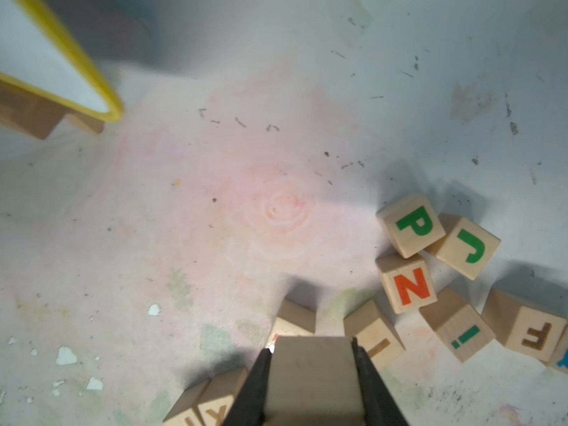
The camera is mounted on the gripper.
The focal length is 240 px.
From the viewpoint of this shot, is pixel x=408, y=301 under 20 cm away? Yes
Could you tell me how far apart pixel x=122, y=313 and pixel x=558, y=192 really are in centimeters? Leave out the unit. 35.9
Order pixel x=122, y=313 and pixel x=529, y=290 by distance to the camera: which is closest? pixel x=529, y=290
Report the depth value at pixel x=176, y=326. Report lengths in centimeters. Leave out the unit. 21.3
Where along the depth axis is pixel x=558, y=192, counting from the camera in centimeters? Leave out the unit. 15.6
